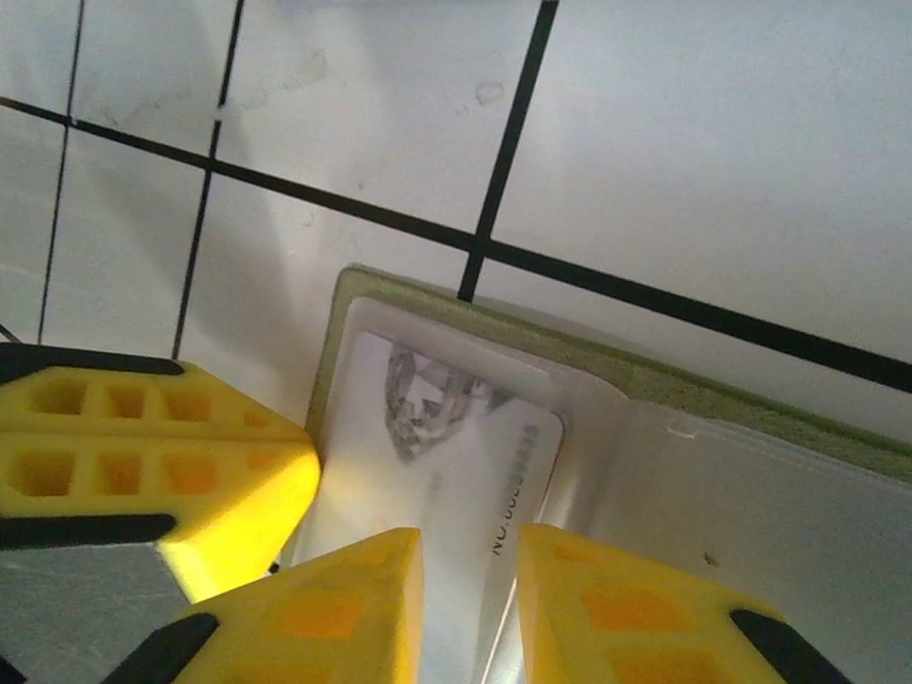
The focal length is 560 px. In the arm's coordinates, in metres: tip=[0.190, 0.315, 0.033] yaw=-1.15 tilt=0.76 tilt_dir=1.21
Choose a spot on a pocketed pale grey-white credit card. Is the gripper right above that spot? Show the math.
Pocketed pale grey-white credit card: pixel (432, 449)
Going straight down, the gripper lands at: (504, 537)
Error right in the picture ≈ -0.016 m
Error up in the picture ≈ 0.015 m
Picture right, in the arm's axes = (cos(yaw), sin(yaw)) = (cos(-1.15), sin(-1.15)) = (0.408, -0.913)
Picture up, in the arm's axes = (-sin(yaw), cos(yaw)) = (0.913, 0.408)
Move = error right × picture right + error up × picture up = -0.016 × (0.408, -0.913) + 0.015 × (0.913, 0.408) = (0.007, 0.021) m
Goal = tip + move = (0.190, 0.315) + (0.007, 0.021) = (0.197, 0.336) m
Length of the move = √(0.007² + 0.021²) = 0.022 m
Lined up (within 0.02 m)? 0.022 ≥ 0.02, so no
